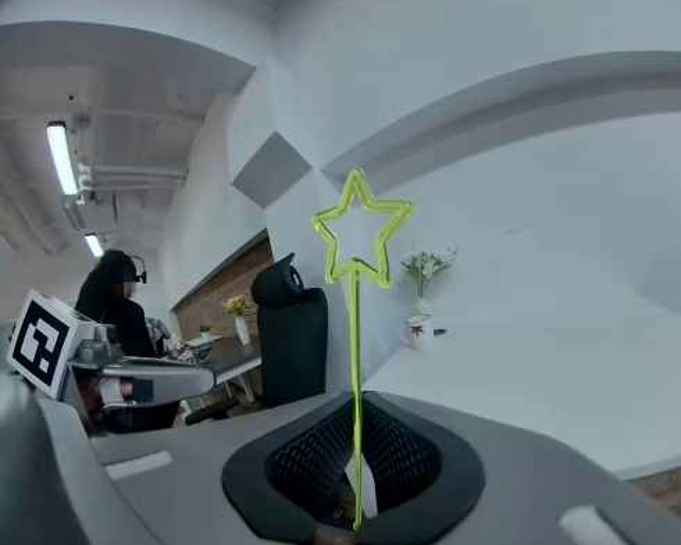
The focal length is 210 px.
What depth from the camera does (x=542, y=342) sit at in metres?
0.356

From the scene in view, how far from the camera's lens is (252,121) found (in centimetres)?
81.8

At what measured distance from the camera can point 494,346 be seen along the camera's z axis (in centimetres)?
43.4

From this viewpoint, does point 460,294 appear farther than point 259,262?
No

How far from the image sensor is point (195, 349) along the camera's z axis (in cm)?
107.6

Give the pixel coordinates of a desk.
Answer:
[210, 356]

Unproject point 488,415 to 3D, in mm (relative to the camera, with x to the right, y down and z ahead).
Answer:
(228, 219, 237)

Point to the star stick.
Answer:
(356, 342)

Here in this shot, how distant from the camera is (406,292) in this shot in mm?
814

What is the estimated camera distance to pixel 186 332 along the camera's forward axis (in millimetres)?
3679

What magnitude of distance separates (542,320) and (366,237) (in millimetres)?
731

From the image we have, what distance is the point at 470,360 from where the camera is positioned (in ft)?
1.364

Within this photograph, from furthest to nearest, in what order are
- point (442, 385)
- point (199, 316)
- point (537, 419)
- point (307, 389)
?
1. point (199, 316)
2. point (307, 389)
3. point (442, 385)
4. point (537, 419)

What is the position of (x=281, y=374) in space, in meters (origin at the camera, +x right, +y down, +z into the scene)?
(-0.241, 0.403, 0.768)

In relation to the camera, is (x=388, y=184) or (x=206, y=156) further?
(x=206, y=156)

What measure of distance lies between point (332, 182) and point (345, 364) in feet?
2.516

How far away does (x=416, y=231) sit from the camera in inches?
30.18

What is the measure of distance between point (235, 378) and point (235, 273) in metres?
1.251

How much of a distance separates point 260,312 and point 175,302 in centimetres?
361.3
